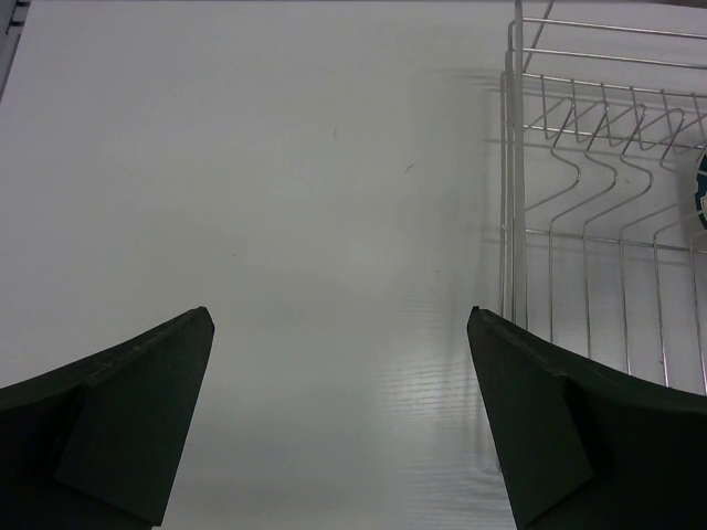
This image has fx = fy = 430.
Operator: Quick one: the spot at [640, 339] nearer the lens than the spot at [548, 32]? True or false?
Robot: true
Operator: Quick one: the spot at [643, 53] nearer the lens than the spot at [491, 390]? True or false?
Robot: false
Operator: Quick one: the spot at [567, 290] nearer the lens than the spot at [368, 113]? True or false?
Robot: true
Operator: Could you work out the distance between the spot at [368, 113] and the spot at [643, 53]? Answer in a sentence.
Robot: Going straight from the spot at [368, 113] to the spot at [643, 53] covers 31.5 centimeters.
Operator: How far apart, point to point, are the spot at [536, 172] and the spot at [640, 339]? Answer in a sentence.
Robot: The vector from the spot at [536, 172] to the spot at [640, 339] has a length of 17.4 centimeters.
Operator: What's the length of the vector from the spot at [567, 290] to the spot at [491, 390]? Answer in a sentence.
Robot: The distance of the spot at [567, 290] from the spot at [491, 390] is about 28.5 centimeters.
Operator: I need to know if the spot at [536, 172] is closer than 80 centimeters to the camera. True or false?
Robot: true
